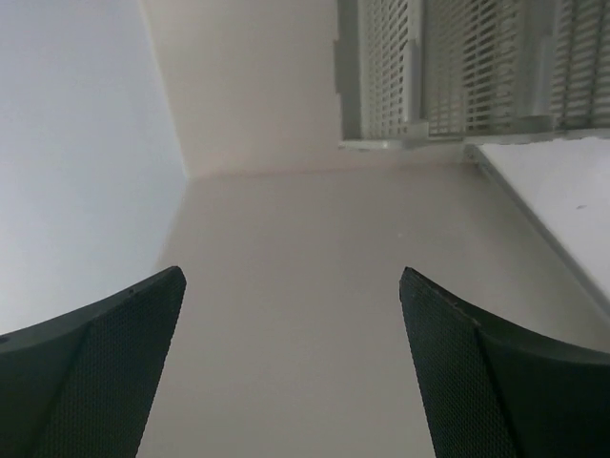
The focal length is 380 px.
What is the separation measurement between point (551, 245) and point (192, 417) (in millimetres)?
476

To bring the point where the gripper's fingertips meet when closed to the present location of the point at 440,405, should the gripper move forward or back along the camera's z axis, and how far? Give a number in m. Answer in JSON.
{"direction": "back", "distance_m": 0.049}

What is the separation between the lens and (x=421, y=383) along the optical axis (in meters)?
0.12

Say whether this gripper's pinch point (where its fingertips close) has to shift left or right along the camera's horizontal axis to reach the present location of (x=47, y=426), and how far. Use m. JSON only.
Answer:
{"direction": "left", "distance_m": 0.045}

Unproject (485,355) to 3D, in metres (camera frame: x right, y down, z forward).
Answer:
(0.036, 0.025, 0.075)

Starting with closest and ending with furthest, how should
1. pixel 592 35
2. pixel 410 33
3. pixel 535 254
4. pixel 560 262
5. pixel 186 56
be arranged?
pixel 410 33
pixel 592 35
pixel 560 262
pixel 535 254
pixel 186 56

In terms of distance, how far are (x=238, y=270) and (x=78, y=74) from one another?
42.0 centimetres

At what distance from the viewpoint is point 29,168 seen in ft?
2.06

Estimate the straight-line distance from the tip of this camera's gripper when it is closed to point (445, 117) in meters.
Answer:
0.24

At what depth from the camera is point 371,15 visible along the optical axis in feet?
1.66

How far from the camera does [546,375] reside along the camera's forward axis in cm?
5.5

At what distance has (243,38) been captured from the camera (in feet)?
1.97

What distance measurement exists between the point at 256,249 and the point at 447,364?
18.64 inches

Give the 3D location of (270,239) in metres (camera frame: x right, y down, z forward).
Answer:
(-0.053, 0.010, 0.574)

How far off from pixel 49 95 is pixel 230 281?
0.43 metres

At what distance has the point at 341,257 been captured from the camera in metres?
0.54

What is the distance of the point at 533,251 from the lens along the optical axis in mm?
535

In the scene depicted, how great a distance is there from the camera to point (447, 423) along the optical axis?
0.315 ft

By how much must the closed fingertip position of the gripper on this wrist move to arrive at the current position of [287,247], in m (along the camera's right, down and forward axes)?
(-0.020, 0.006, 0.410)

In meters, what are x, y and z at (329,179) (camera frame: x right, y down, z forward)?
(0.046, -0.099, 0.709)

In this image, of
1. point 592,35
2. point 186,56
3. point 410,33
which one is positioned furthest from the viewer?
point 186,56

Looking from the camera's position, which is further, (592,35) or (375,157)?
(375,157)

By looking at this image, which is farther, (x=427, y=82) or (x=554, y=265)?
(x=554, y=265)

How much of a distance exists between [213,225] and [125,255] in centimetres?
27.8

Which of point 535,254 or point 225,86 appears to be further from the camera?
point 225,86

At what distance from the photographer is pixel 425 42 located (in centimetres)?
27.5

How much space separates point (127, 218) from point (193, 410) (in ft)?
1.56
